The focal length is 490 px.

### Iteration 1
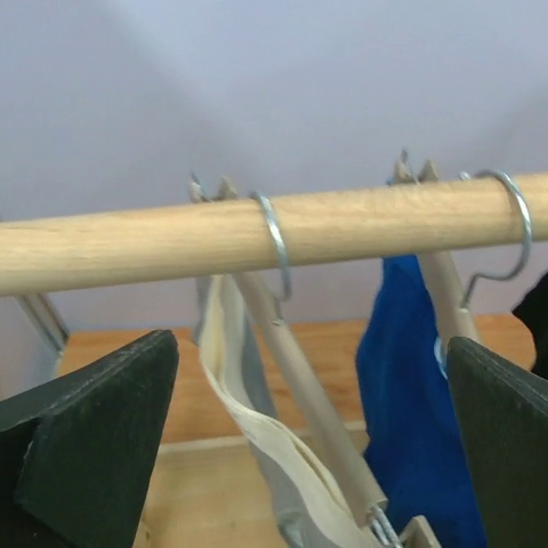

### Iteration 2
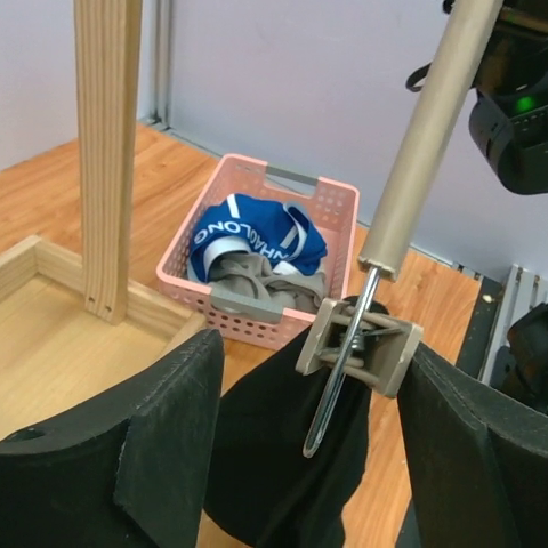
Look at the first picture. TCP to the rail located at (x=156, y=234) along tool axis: 0.044 metres
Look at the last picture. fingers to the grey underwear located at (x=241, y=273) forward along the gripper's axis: 0.301 metres
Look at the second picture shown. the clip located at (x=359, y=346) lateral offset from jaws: 0.015 metres to the right
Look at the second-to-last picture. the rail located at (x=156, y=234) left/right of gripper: left
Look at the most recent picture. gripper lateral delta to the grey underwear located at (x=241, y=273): 0.083 metres to the left
